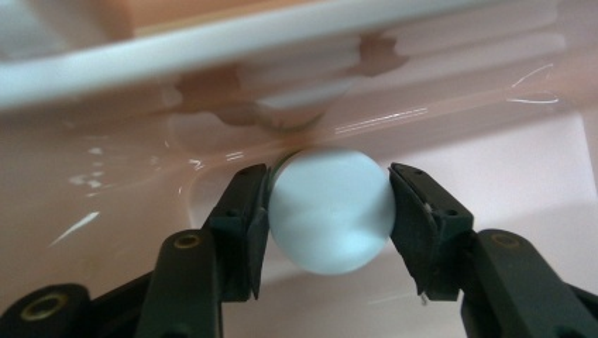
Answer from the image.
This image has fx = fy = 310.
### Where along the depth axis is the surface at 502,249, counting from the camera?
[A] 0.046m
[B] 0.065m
B

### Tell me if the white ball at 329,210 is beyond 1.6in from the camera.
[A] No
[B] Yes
B

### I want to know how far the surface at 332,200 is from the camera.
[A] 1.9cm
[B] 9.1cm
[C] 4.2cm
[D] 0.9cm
B

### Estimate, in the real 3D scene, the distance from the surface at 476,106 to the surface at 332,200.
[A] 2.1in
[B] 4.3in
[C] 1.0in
B

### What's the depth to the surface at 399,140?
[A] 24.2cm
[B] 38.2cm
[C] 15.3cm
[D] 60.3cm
C

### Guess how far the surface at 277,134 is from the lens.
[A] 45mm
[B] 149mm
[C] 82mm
B

